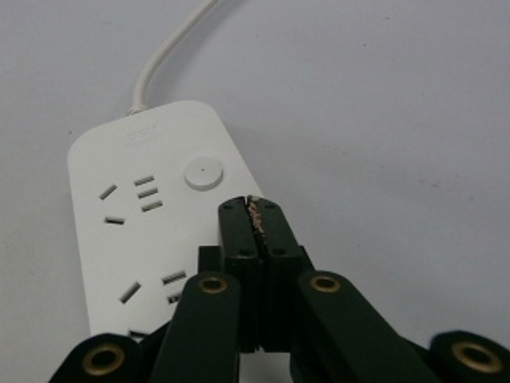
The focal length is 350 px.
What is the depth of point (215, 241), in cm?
10.8
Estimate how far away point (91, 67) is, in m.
0.231
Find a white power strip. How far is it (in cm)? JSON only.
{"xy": [152, 232], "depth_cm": 12.1}
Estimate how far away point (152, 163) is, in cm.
13.8
